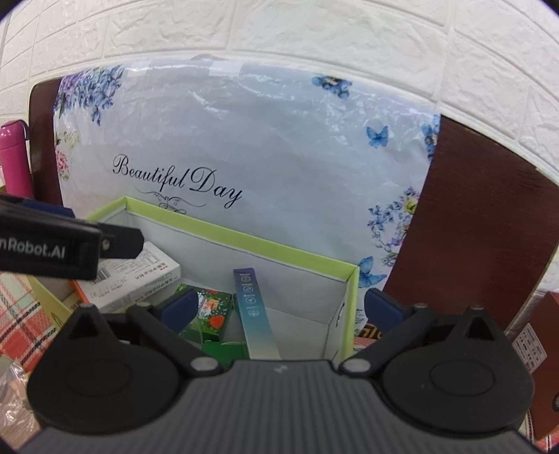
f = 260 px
closer one? the point at x=134, y=248 / the point at x=223, y=34
Answer in a sentence.
In the depth comparison of the point at x=134, y=248 and the point at x=223, y=34, the closer one is the point at x=134, y=248.
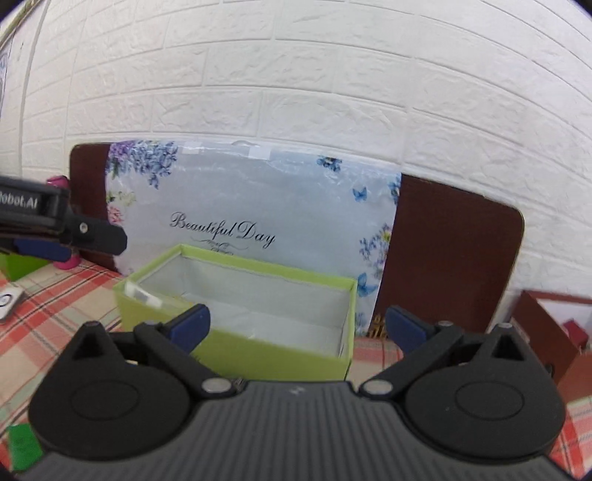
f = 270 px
closer one? the point at x=222, y=346 / the point at x=104, y=302
Answer in a sentence.
In the depth comparison of the point at x=222, y=346 and the point at x=104, y=302, the closer one is the point at x=222, y=346.
